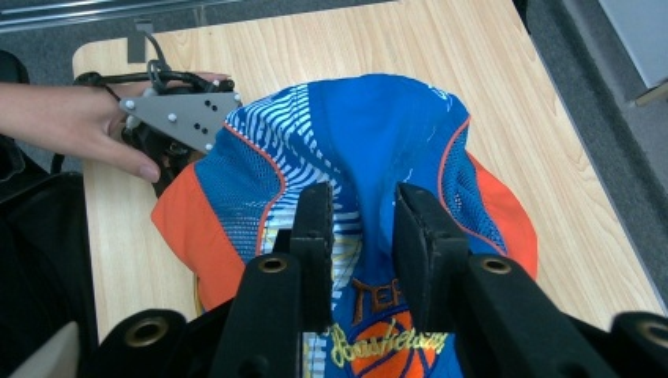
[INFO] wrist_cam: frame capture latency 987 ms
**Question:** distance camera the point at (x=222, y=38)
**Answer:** 43cm

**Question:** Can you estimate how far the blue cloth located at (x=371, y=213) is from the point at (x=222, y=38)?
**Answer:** 42cm

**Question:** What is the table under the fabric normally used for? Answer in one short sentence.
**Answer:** A table is normally used as a flat surface for working or putting things on.

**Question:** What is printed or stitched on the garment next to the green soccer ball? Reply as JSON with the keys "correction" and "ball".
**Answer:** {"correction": "The ball on the garment is not a green soccer ball; it is an orange basketball.", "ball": "orange basketball"}

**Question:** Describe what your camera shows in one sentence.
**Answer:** A blue and orange piece of clothing with a basketball design lies on a light wooden table beneath black gripper jaws, while a person's hand holds a device at the left.

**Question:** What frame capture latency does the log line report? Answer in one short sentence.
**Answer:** The log line reports a frame capture latency of 987 ms.

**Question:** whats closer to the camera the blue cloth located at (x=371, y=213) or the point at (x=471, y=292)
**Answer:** the point at (x=471, y=292)

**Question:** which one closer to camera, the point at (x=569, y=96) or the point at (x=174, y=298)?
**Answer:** the point at (x=174, y=298)

